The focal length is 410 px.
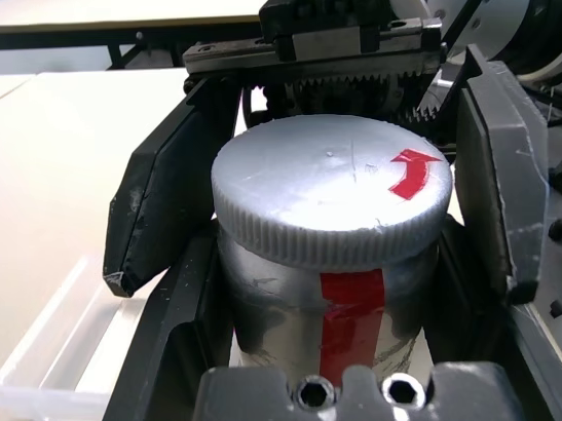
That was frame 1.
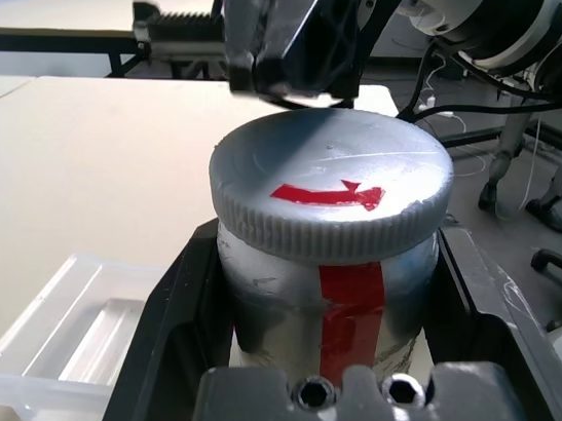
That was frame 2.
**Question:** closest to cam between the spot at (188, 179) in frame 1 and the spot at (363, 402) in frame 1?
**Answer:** spot at (363, 402) in frame 1

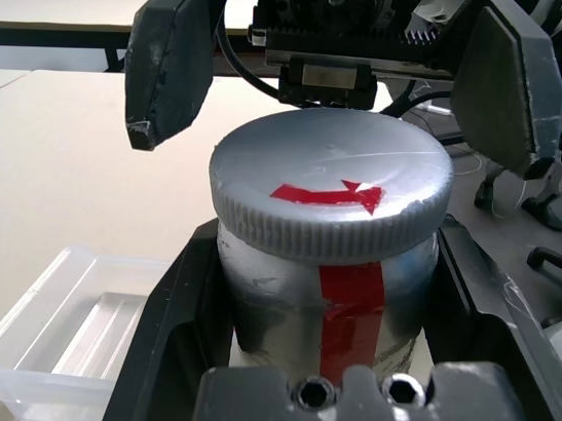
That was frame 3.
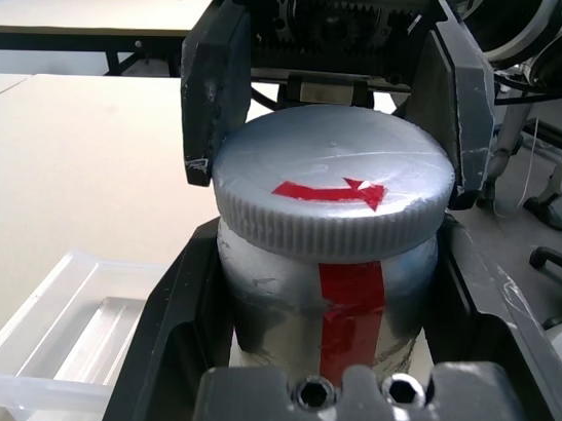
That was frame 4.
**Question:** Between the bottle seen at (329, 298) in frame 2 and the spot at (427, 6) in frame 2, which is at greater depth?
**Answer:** spot at (427, 6) in frame 2

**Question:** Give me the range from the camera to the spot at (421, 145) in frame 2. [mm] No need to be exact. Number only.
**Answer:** 104

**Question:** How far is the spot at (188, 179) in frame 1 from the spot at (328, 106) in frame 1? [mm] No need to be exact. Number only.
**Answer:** 57

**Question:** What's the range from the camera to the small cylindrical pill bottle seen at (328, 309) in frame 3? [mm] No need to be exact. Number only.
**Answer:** 87

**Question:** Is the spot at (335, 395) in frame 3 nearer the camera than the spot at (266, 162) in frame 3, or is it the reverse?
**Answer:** spot at (335, 395) in frame 3

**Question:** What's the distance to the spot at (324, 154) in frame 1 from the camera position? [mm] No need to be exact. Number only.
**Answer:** 100

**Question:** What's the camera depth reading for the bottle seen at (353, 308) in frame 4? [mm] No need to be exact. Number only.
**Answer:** 91

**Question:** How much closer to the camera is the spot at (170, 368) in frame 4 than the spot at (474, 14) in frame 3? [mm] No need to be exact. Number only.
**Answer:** 37

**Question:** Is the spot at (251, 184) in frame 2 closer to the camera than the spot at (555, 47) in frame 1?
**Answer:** Yes.

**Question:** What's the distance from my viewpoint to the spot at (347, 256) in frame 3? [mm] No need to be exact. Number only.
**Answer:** 80

